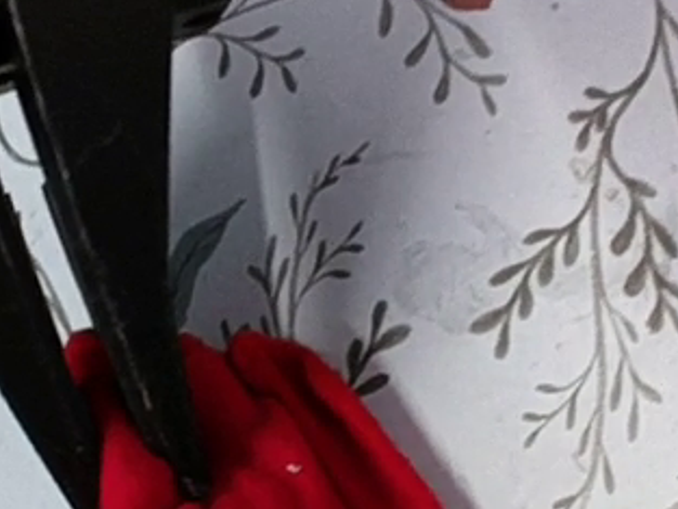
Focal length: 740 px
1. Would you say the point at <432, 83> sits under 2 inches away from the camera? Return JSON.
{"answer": false}
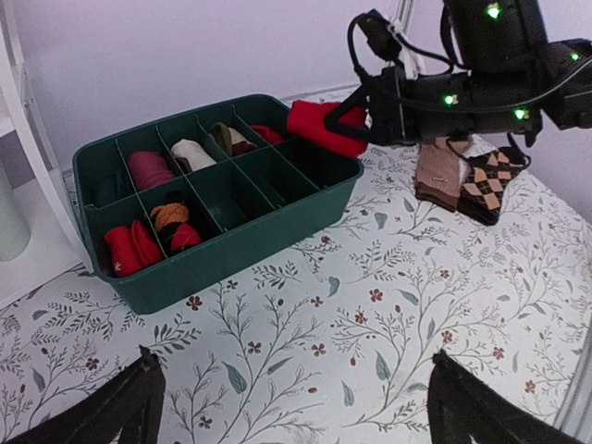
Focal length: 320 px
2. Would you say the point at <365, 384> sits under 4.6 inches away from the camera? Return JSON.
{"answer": false}
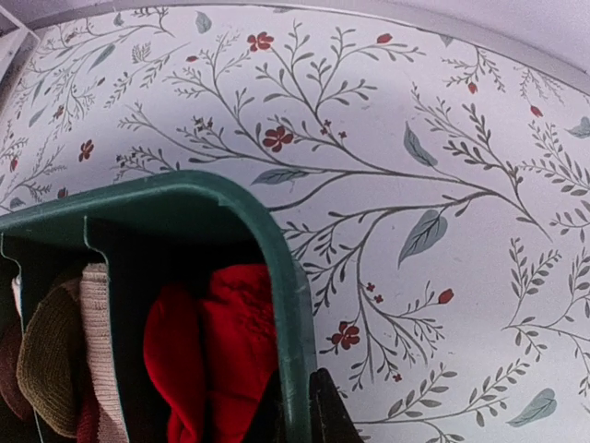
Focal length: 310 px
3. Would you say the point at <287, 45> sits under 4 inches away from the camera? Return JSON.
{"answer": false}
